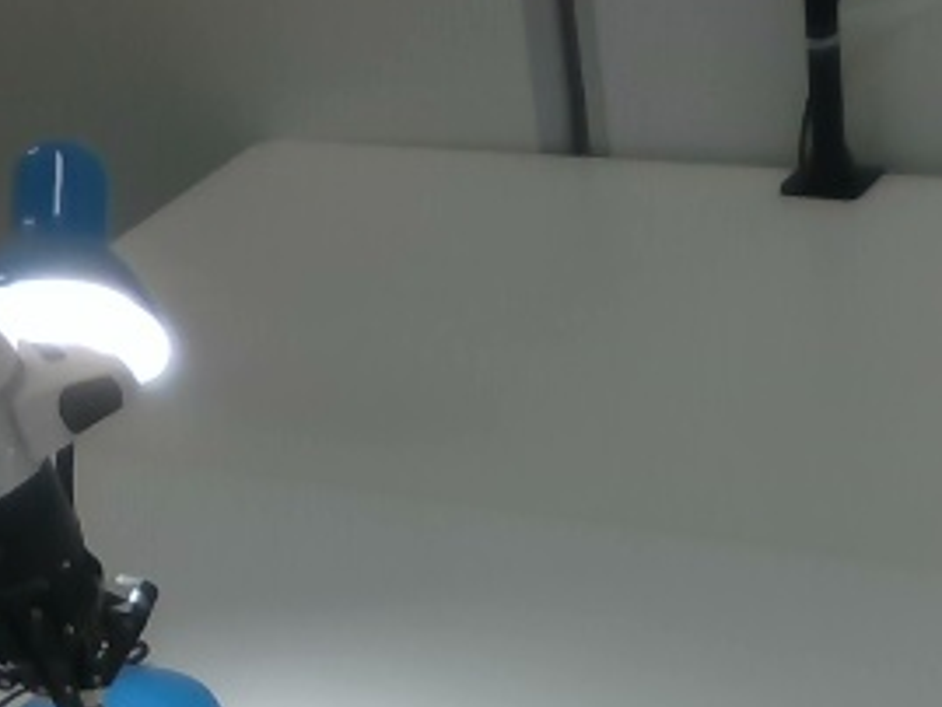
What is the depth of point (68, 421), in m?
0.99
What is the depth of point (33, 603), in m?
1.04
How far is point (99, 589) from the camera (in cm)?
104.4
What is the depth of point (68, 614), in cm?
104.8
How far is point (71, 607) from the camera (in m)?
1.04
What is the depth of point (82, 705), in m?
1.10
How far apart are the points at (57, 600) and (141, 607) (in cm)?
4.1
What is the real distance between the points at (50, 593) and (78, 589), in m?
0.01
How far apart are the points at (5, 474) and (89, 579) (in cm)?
8.9
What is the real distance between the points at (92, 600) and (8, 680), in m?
0.08
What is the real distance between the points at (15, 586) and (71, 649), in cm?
6.9
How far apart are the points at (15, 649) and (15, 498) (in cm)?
10.1
